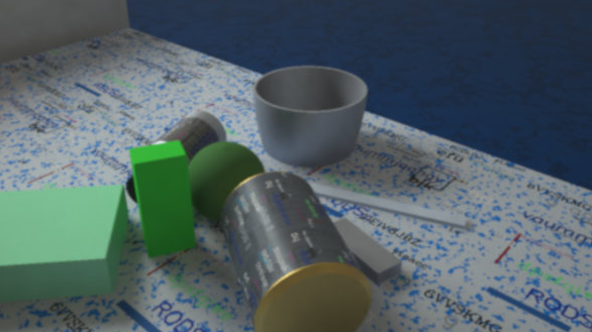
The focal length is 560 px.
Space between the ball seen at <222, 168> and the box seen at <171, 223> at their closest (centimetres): 0.4 centimetres
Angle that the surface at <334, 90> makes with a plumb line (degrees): 5°
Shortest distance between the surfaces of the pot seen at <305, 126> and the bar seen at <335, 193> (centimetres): 2.9 centimetres
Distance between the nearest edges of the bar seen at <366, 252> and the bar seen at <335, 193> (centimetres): 3.5 centimetres
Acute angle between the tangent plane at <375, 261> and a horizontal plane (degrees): 1°
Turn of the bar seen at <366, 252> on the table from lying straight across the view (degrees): 55°
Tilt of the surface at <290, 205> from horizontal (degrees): 4°
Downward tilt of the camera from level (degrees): 32°
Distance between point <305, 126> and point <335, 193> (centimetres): 6.7 centimetres
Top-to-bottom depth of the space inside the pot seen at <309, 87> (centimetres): 6.1 centimetres
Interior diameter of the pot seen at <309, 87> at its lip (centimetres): 10.6 centimetres
